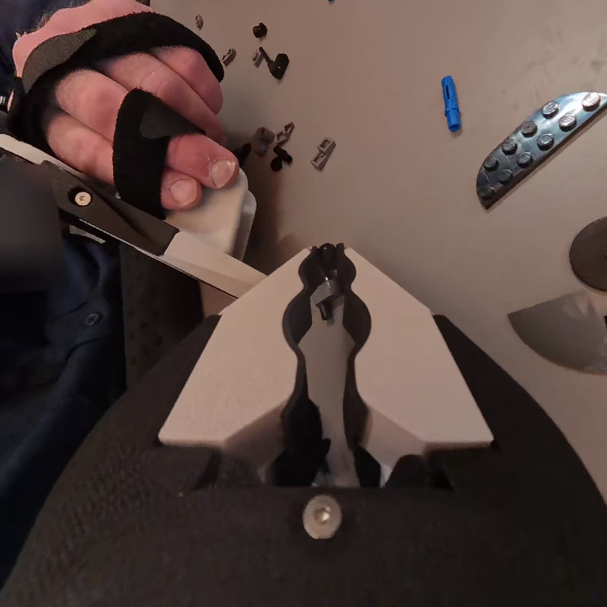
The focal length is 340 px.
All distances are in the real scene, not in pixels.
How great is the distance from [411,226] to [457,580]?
5.00 inches

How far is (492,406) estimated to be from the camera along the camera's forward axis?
6.9 centimetres

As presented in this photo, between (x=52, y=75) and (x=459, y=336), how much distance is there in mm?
193

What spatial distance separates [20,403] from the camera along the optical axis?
27.5 cm

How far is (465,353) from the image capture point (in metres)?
0.08

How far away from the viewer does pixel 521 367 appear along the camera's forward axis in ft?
0.37

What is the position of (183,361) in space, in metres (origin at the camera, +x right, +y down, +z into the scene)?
(-0.027, 0.013, 0.083)

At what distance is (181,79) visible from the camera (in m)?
0.16

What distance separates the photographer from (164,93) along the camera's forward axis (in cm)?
15.7

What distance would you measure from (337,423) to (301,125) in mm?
172

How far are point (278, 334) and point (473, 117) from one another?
12.1 centimetres

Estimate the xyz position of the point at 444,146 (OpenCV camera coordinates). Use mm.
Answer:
(61, -68, 138)

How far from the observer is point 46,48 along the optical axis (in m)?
0.14

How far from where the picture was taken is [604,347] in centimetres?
9.6

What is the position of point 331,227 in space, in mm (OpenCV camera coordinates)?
(16, -42, 179)

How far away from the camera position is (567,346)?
10.3 centimetres
